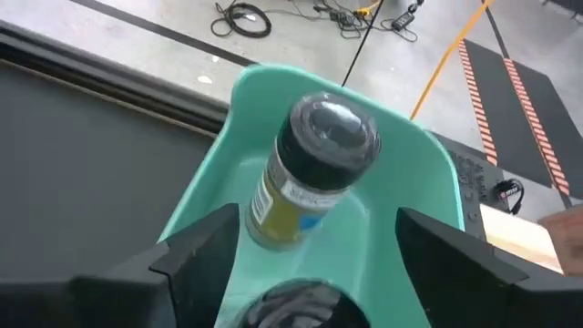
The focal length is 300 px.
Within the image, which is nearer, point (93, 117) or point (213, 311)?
point (213, 311)

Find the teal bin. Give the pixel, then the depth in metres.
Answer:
(428,173), 0.189 metres

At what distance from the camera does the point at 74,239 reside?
0.556 feet

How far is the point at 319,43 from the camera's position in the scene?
1.913m

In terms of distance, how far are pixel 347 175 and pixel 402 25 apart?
265.0 cm

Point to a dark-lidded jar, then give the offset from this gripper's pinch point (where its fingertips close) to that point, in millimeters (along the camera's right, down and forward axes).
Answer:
[324, 145], offset (2, -27, 14)

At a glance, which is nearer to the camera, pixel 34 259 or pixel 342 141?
pixel 342 141

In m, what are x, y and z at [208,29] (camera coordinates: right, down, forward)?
(-0.484, -0.766, 1.662)

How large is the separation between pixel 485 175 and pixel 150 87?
32.15 inches

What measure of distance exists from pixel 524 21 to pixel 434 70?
229.1cm

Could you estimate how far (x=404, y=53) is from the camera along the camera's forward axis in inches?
85.19

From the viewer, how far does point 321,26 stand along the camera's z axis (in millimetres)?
2023

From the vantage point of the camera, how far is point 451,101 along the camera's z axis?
2.000 metres

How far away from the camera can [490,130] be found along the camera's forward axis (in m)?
1.948

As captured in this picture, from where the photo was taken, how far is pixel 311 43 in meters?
1.888

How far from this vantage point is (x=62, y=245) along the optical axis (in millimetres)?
166

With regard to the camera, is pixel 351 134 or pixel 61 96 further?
pixel 61 96

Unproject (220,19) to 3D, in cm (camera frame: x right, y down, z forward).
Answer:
(-43.2, -86.5, 174.6)

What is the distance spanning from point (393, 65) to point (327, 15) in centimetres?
61.1
